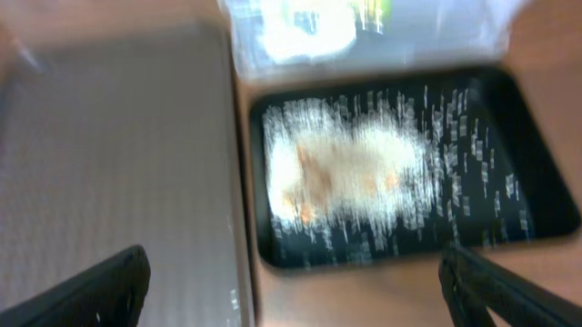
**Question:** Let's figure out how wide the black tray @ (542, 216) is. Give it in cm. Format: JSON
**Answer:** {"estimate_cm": 19.5}

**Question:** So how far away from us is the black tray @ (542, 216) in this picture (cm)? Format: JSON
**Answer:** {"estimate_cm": 27.6}

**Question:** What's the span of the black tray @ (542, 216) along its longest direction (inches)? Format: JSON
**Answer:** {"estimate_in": 11.3}

